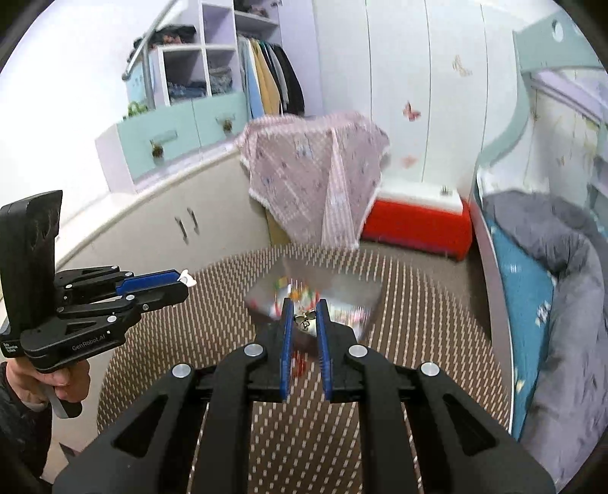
Prompt: The red box — depth in centimeters? (Use "null" if it's out of view.)
Response: 129.0 cm

Prompt: Find a cream cabinet. Give the pixel, then the depth in centimeters. (Use "null" if it's out of view.)
Response: x=159, y=224, 73.4 cm

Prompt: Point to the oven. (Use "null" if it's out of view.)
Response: null

Prompt: Judge whether the spot at pixel x=408, y=231 lies more than 70 cm away from the camera.
Response: Yes

Prompt: Would the spot at pixel x=441, y=225 be more than 200 cm from the camera in this shot?
Response: No

